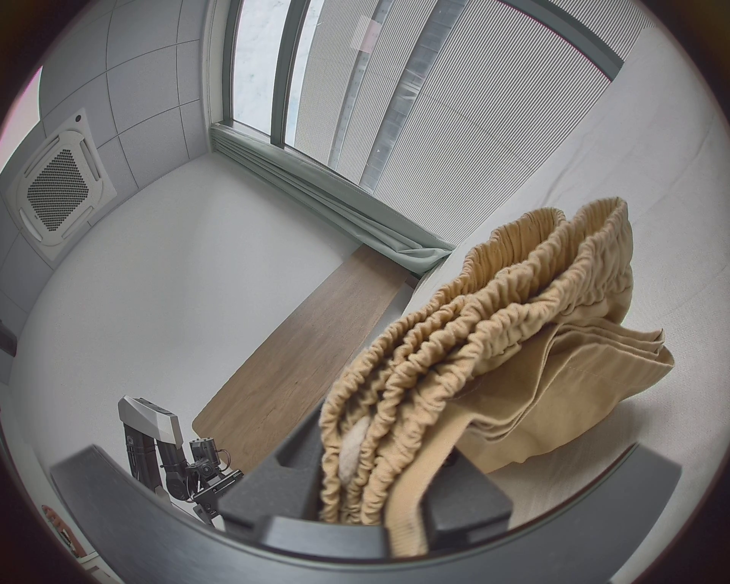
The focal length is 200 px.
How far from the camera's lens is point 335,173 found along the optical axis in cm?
122.7

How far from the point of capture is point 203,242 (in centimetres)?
107.1

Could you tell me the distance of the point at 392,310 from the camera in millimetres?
1179

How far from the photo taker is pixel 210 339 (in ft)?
2.75

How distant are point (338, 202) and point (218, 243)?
2.790ft

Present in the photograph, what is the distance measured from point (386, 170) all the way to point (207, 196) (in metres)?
1.44

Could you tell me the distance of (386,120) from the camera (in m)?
0.84

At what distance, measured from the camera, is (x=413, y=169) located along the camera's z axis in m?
0.94

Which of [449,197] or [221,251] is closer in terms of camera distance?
[449,197]

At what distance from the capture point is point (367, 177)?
3.687ft

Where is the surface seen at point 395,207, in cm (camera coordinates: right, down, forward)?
(19.5, -52.9, 114.9)

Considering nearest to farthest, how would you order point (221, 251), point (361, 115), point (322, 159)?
1. point (361, 115)
2. point (221, 251)
3. point (322, 159)

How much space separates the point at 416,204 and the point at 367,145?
0.46 meters

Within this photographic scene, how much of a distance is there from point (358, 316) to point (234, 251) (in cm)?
89.1

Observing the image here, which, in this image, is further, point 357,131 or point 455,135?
point 357,131

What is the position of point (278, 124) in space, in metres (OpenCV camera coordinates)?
(-0.675, -1.331, 1.189)

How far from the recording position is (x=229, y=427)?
659 millimetres

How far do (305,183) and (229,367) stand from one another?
1.24 m

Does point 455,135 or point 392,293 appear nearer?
point 455,135

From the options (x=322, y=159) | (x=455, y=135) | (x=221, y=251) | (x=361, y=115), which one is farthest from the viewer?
(x=322, y=159)

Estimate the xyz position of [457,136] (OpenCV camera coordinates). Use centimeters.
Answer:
(44.1, -73.0, 71.5)

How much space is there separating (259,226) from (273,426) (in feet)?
4.01

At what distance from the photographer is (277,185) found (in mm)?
1364
